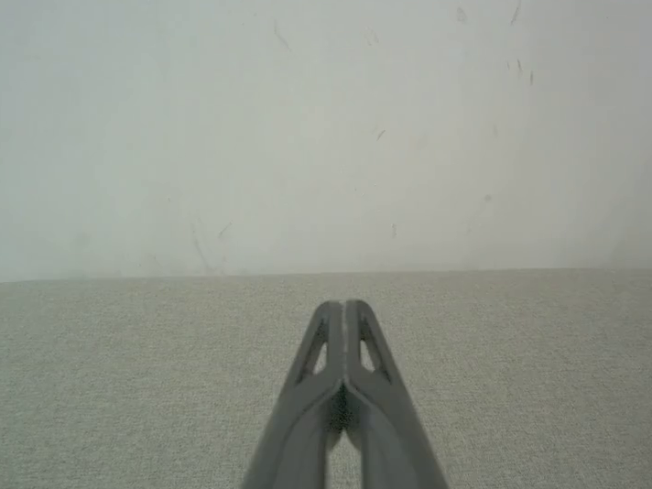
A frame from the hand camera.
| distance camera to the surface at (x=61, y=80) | 51.4 centimeters |
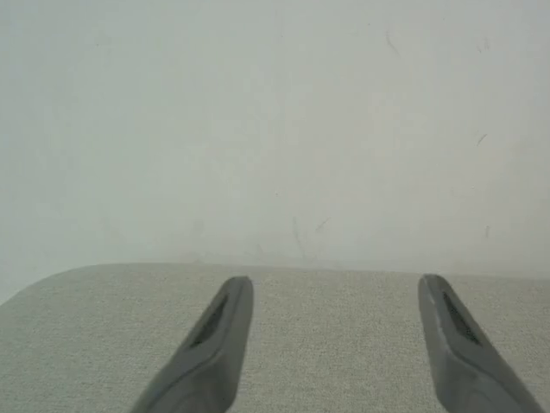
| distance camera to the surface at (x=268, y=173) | 58.3 centimeters |
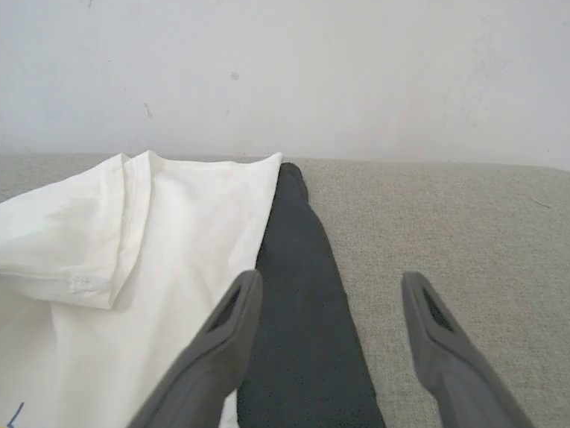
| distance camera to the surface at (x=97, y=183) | 34.0 centimeters |
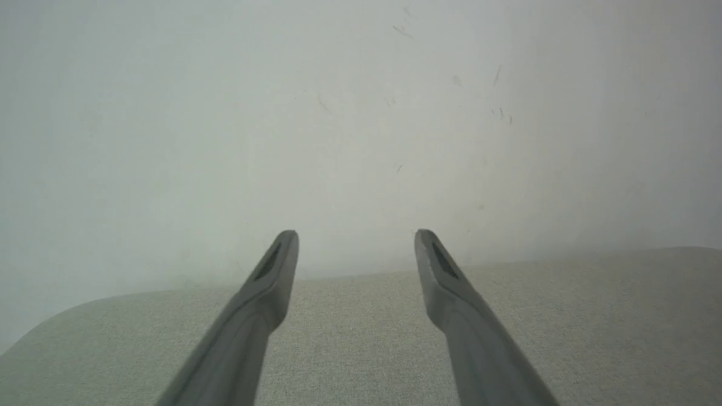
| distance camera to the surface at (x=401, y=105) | 45.3 centimeters |
